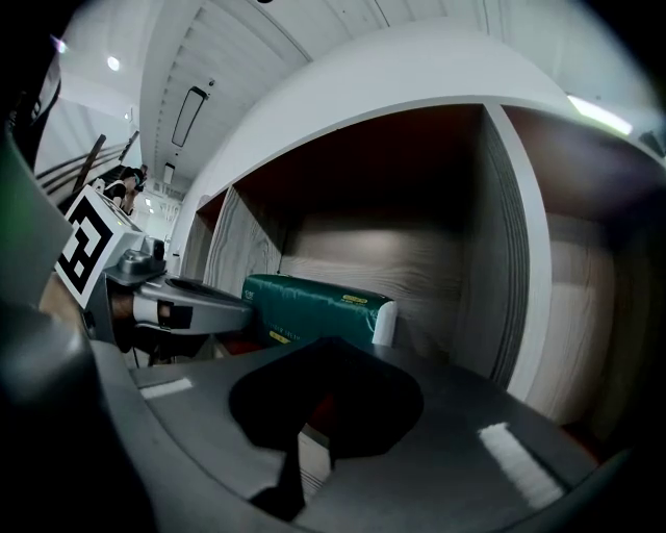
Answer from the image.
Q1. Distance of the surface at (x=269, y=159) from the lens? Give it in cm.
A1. 15.1

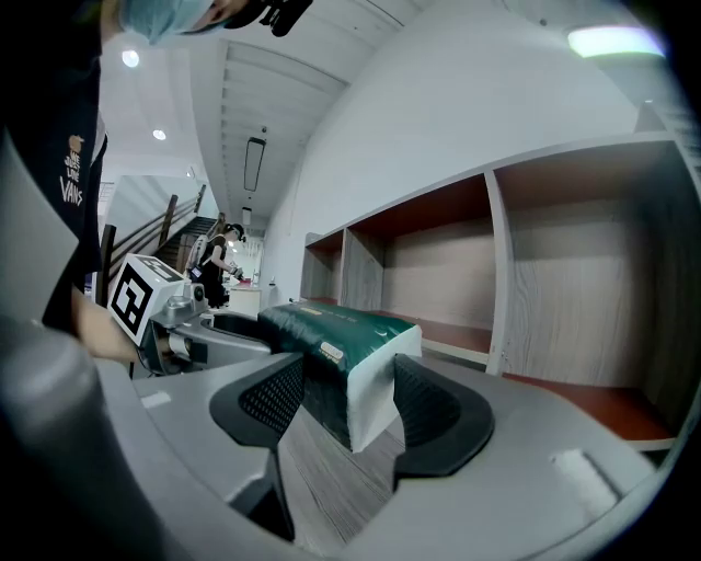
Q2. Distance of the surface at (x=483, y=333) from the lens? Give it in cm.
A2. 20.8

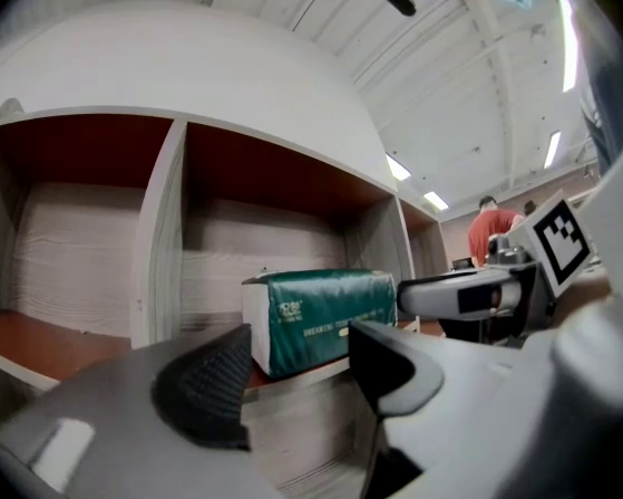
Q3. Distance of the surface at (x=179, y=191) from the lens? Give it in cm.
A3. 13.2

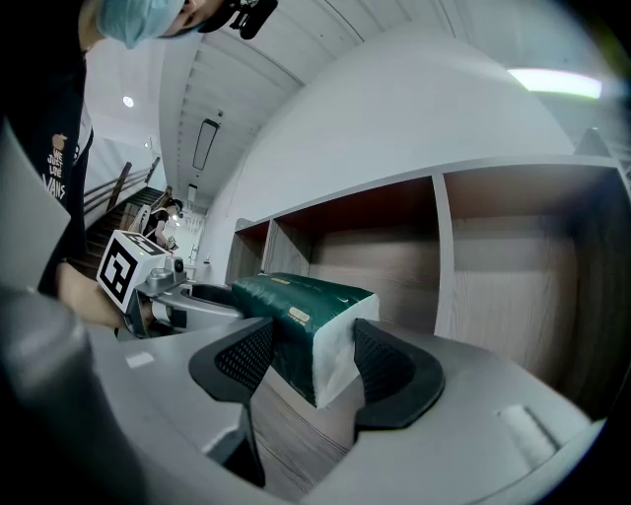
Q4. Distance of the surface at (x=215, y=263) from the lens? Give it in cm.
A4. 131.2

